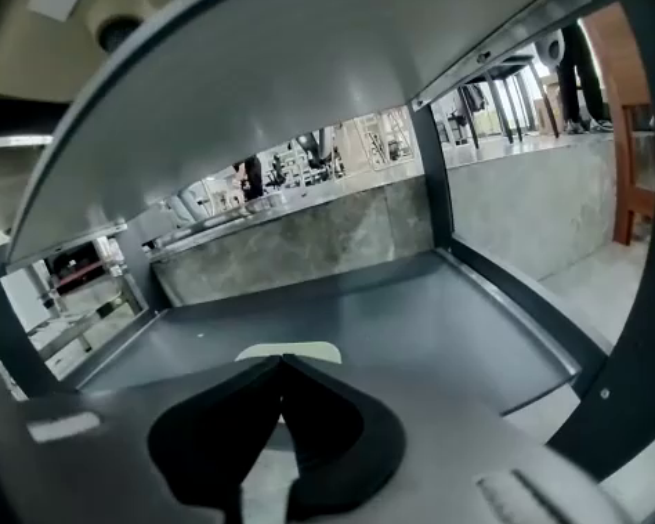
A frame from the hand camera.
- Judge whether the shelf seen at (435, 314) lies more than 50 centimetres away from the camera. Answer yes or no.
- No.
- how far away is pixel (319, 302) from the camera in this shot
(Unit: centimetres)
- 32.3 centimetres, roughly.
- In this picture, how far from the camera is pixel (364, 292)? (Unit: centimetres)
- 31.5 centimetres or so.
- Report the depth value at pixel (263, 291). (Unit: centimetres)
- Pixel (263, 291) sits about 41.6 centimetres away.
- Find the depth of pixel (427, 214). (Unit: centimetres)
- Close to 36.5 centimetres.
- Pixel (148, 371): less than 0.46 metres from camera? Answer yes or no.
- Yes.
